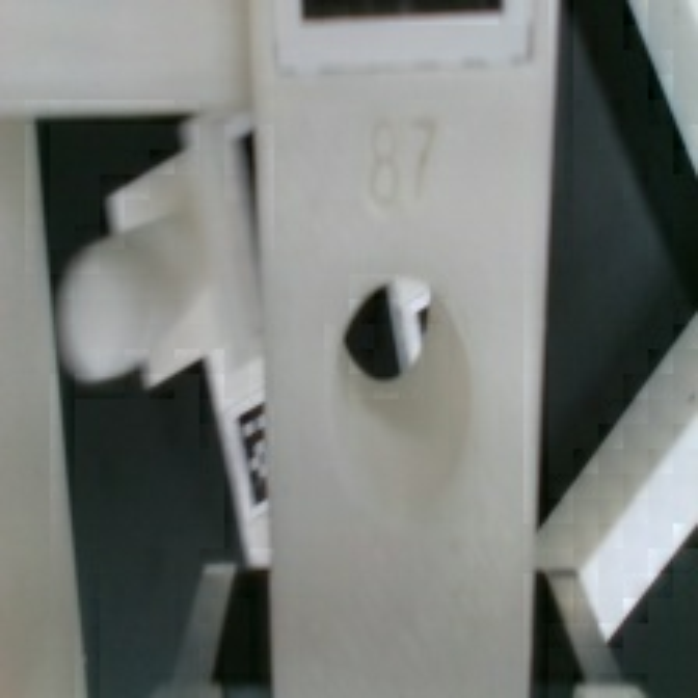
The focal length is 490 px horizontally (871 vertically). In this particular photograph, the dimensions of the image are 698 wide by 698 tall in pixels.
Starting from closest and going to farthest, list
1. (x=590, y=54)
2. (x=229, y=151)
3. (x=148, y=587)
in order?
(x=229, y=151)
(x=590, y=54)
(x=148, y=587)

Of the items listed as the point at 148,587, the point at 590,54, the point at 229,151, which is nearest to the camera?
the point at 229,151

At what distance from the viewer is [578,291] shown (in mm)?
203

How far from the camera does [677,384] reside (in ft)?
0.633

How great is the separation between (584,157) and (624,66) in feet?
0.079

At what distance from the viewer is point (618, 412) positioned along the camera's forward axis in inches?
8.20

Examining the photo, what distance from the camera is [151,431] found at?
0.208 meters

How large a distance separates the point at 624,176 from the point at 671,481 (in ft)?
0.225

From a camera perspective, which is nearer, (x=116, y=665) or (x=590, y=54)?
(x=590, y=54)

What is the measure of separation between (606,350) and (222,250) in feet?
0.553

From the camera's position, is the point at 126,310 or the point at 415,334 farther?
the point at 415,334

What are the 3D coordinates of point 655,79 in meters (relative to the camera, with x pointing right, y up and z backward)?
(0.119, 0.058, -0.194)

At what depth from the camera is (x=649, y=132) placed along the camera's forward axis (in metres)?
0.196

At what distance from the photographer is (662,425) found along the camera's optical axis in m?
0.189

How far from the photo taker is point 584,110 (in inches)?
7.67

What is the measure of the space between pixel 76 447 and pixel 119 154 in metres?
0.072

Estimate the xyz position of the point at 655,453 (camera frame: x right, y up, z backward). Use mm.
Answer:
(113, -23, -185)

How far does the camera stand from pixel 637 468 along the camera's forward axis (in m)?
0.188

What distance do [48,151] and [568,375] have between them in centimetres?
21.6

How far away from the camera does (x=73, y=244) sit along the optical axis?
198mm

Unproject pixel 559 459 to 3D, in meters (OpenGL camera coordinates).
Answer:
(0.088, -0.028, -0.211)

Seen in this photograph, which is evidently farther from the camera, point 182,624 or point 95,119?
point 182,624
